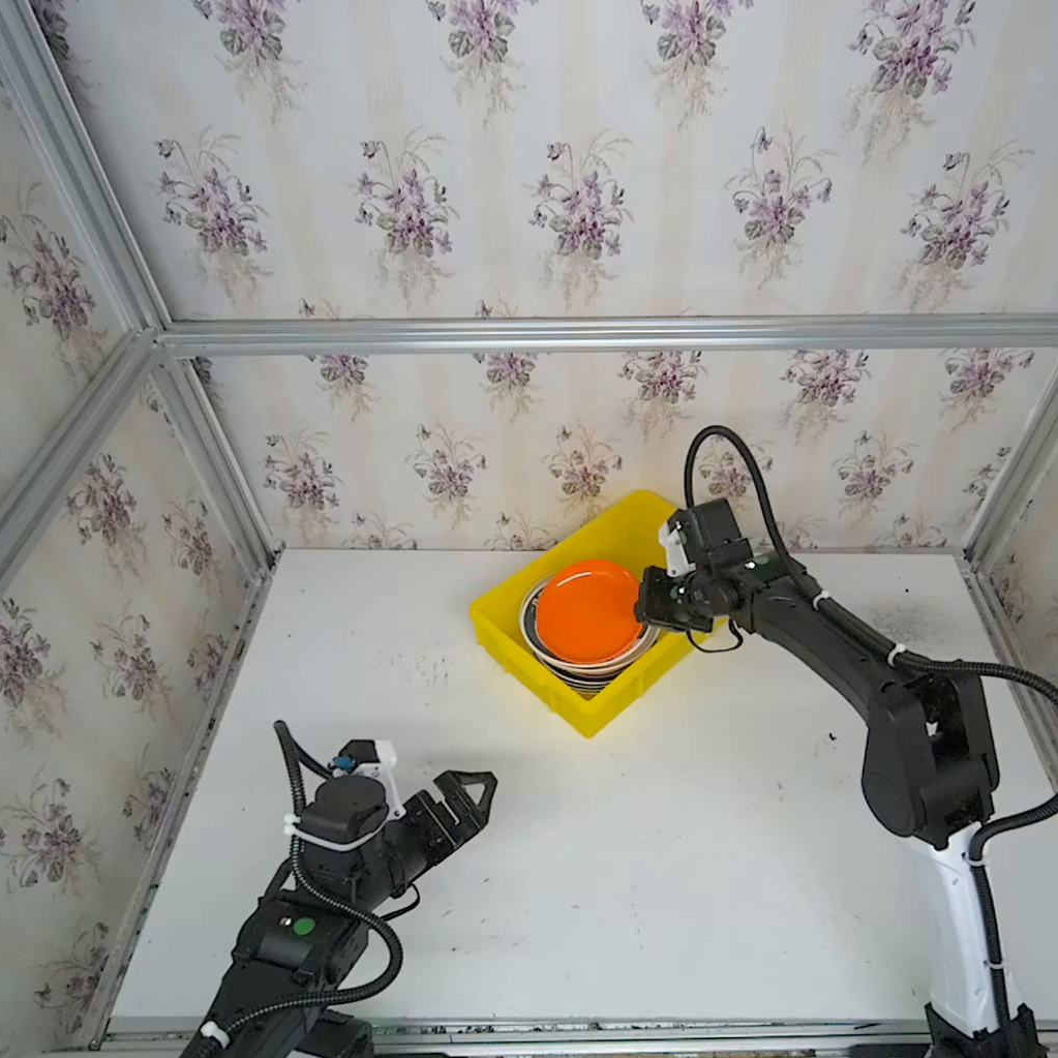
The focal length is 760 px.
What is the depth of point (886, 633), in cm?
114.0
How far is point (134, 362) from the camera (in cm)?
88.7
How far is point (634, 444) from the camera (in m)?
1.158
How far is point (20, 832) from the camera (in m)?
0.753
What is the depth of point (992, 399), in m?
1.093
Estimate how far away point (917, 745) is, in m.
0.583
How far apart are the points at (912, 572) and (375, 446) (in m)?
0.881
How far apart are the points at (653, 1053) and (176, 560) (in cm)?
87.1
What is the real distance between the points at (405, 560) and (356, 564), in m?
0.082
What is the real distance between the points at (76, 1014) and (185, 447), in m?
0.710
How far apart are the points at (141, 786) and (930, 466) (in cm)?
120.9
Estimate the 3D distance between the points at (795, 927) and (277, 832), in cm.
57.9
